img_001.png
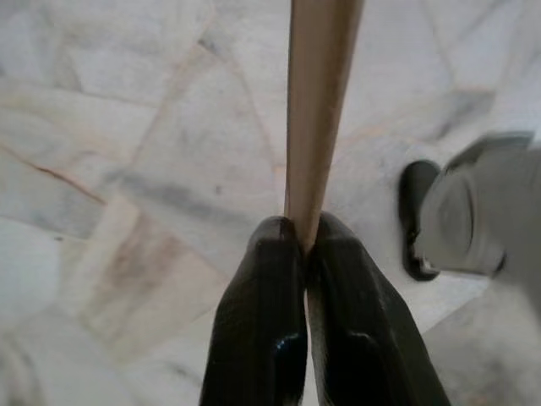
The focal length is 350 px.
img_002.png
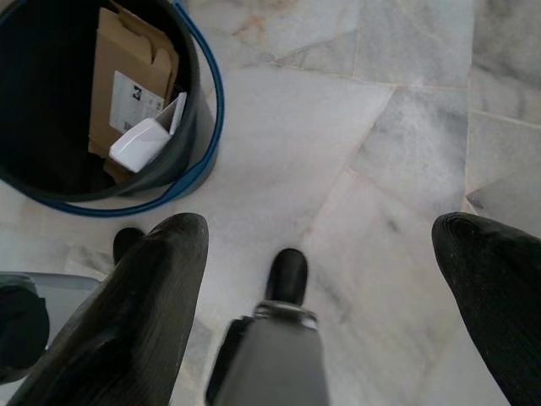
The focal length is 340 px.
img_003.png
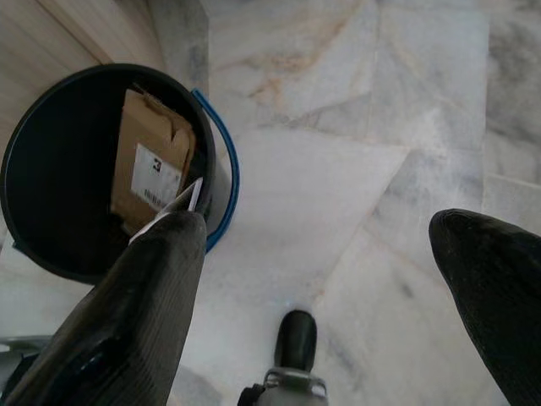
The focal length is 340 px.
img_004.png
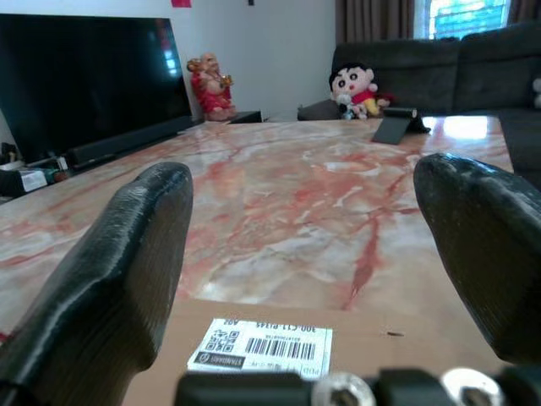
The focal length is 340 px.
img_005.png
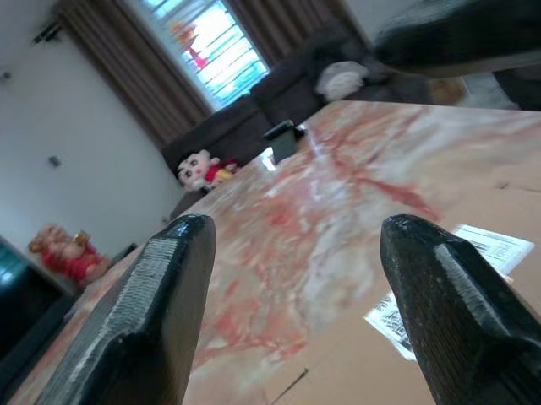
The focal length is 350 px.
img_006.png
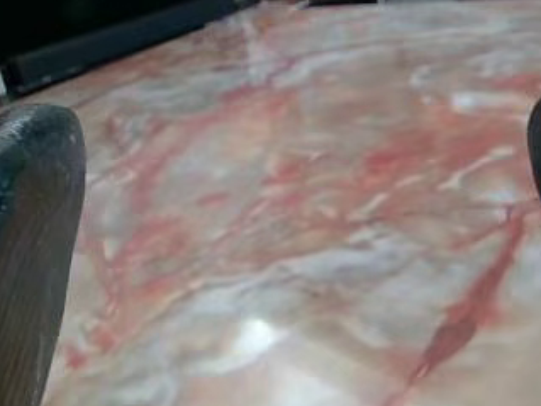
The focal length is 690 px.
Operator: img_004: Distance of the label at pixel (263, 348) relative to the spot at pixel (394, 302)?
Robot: I get 11.3cm.
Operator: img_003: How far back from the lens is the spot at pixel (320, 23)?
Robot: It's 71.1cm away.
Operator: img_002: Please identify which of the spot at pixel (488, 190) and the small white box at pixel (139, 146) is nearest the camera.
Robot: The small white box at pixel (139, 146) is nearer.
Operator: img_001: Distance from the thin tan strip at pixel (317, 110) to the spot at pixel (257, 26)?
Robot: Somewhere around 63.5cm.
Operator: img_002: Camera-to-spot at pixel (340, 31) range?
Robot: It's roughly 65.3cm from the lens.
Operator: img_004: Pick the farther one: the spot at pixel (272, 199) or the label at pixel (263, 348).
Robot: I'd go with the spot at pixel (272, 199).
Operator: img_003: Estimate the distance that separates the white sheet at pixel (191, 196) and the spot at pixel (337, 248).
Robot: approx 32.8cm
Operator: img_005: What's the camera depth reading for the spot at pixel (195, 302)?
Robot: Maybe 7.9cm.
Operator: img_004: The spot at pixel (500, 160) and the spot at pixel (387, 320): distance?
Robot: Around 40.0cm, point to point.
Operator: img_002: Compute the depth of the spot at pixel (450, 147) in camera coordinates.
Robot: The spot at pixel (450, 147) sits about 63.6cm away.
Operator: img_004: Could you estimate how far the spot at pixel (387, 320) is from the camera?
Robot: Roughly 25.4cm from the viewpoint.
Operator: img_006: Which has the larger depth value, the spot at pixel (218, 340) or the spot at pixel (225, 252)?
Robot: That's the spot at pixel (225, 252).
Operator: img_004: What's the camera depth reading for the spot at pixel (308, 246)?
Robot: About 36.7cm.
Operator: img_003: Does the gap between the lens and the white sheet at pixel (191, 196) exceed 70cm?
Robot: no
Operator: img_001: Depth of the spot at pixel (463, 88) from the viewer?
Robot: The depth is 57.6cm.
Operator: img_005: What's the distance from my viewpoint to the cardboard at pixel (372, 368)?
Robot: 19.4cm from the camera.
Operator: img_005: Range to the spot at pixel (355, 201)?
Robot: Roughly 38.3cm from the viewpoint.
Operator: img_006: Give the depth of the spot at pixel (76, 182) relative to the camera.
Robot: It's roughly 9.4cm from the lens.
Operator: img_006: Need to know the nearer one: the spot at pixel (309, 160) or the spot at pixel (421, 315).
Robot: The spot at pixel (421, 315) is nearer the lens.
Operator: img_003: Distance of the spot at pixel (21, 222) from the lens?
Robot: 41.0cm or so.
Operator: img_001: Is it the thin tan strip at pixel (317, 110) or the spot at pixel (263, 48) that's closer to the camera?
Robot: Going with the thin tan strip at pixel (317, 110).
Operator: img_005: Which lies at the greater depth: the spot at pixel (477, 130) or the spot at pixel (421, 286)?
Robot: Probably the spot at pixel (477, 130).
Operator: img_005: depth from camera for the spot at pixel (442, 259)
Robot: The depth is 6.9cm.
